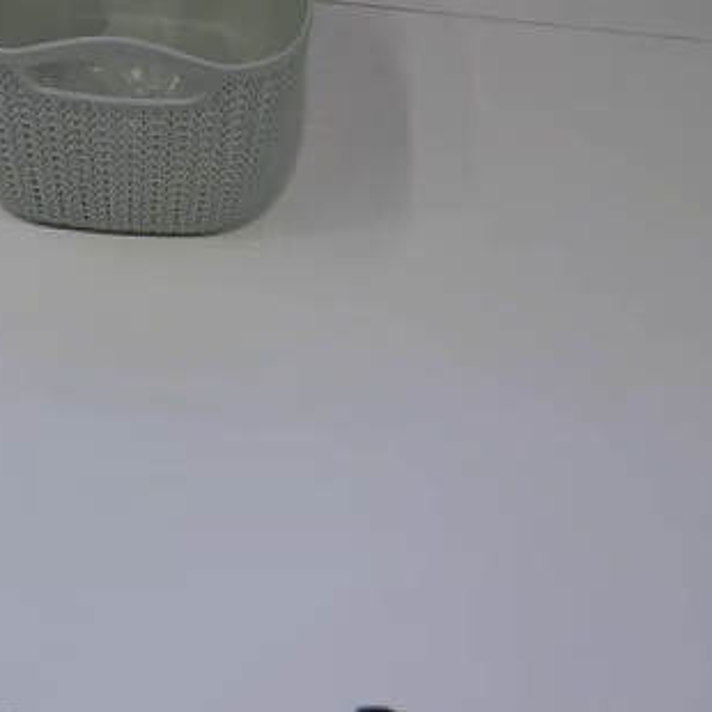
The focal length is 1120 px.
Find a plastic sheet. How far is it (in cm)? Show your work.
Location: (120, 76)
Edges: (37, 78), (191, 78)
Apparent size = 191 − 37 = 154 px
Real size ≈ 6.0 cm
Depth = focal length × real size / apparent size = 1120 × 6.0 / 154 = 43.6 cm
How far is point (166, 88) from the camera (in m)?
0.444
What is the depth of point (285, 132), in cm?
48.8
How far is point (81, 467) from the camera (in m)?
0.425
